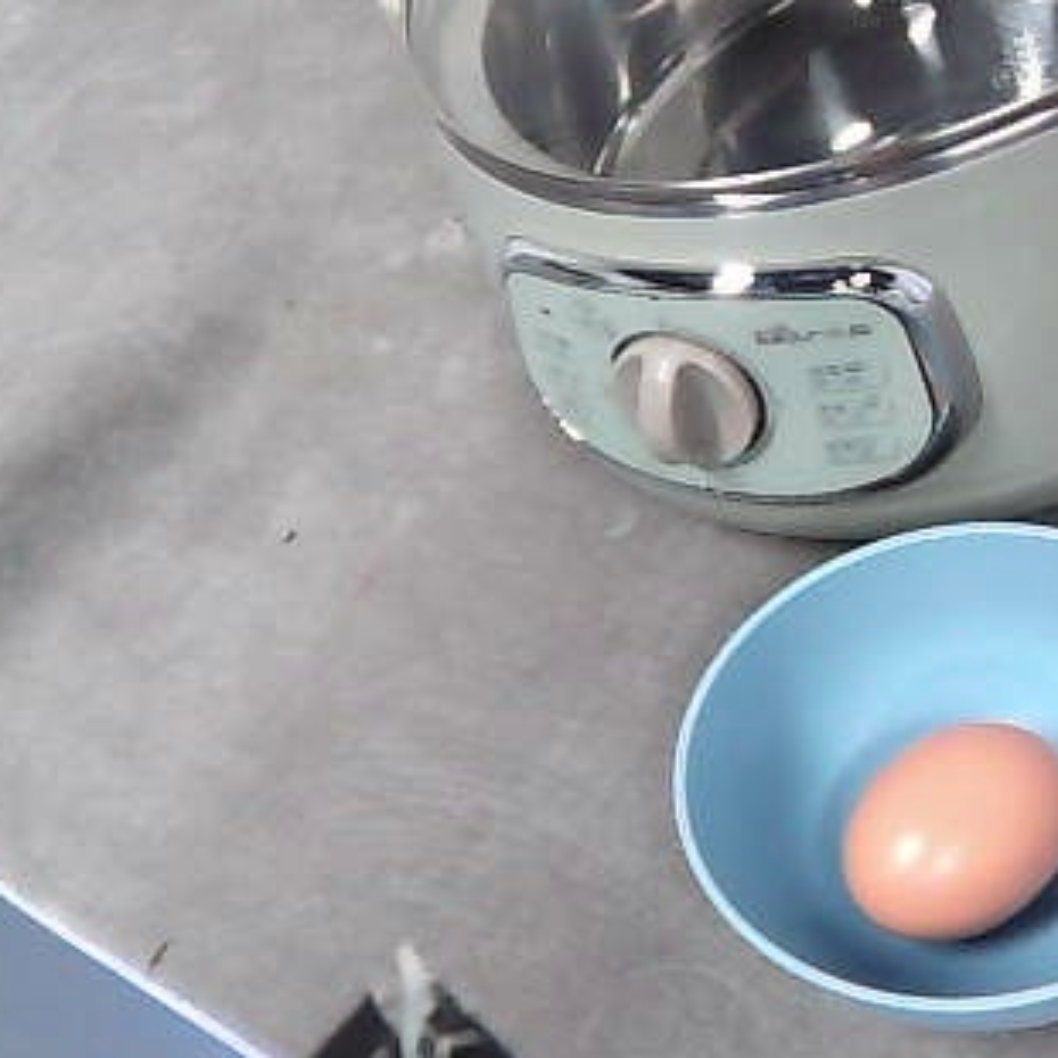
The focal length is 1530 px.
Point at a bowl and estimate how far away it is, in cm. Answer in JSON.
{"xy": [1056, 633], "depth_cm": 36.5}
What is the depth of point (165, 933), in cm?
46.8
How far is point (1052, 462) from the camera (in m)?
0.38
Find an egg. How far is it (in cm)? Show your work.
Position in the image: (957, 831)
Opposite edges: (871, 919), (1045, 746)
Apparent size = sqrt((1045 - 871)^2 + (919 - 746)^2) = 245 px
True size ≈ 5.5 cm
Depth = focal length * true size / apparent size = 1530 * 5.5 / 245 = 34.3 cm
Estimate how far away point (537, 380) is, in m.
0.42
